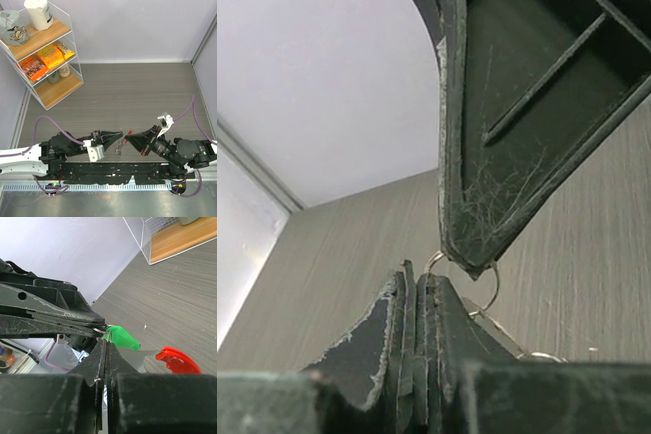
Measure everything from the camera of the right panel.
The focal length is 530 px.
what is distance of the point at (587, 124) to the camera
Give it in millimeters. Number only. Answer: 153
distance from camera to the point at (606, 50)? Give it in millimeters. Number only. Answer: 151
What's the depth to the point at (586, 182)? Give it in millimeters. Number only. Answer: 632
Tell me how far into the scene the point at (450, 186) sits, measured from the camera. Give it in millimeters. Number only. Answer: 146
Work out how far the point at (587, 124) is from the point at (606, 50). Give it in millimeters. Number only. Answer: 22
